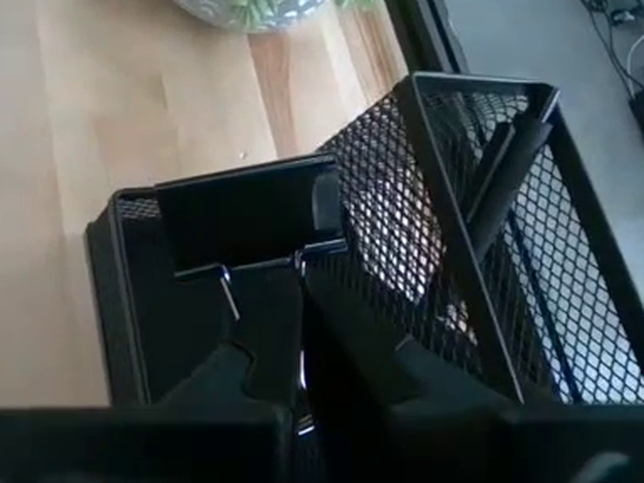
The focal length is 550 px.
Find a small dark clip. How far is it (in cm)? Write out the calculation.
Position in the image: (245, 222)
Opposite edges: (173, 256), (342, 223)
Size in the image = sqrt((342 - 173)^2 + (256 - 223)^2) = 172 px
Real size ≈ 3.5 cm
Depth = focal length * real size / size in the image = 550 * 3.5 / 172 = 11.2 cm
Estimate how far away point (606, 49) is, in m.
2.37
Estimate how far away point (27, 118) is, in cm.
17.6
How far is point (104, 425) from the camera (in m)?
0.04
